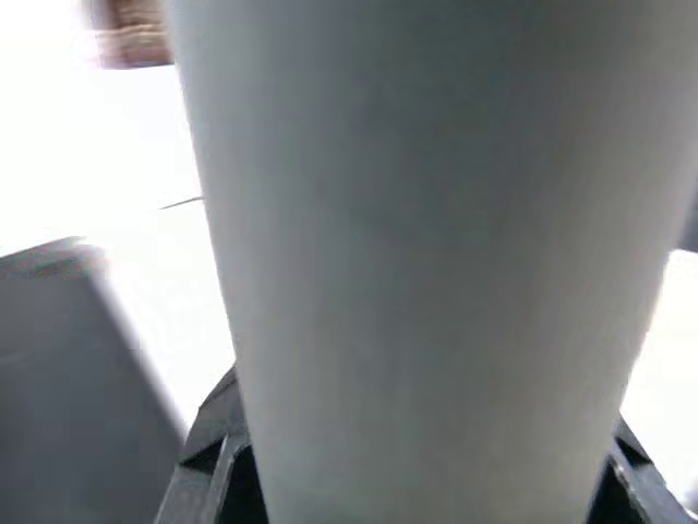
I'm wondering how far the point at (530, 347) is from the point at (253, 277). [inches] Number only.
1.2
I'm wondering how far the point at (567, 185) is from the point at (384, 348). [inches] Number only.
1.0
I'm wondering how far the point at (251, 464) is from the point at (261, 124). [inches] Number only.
1.9
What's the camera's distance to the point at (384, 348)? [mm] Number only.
48
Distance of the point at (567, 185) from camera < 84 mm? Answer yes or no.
Yes.
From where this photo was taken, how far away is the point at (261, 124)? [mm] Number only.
41
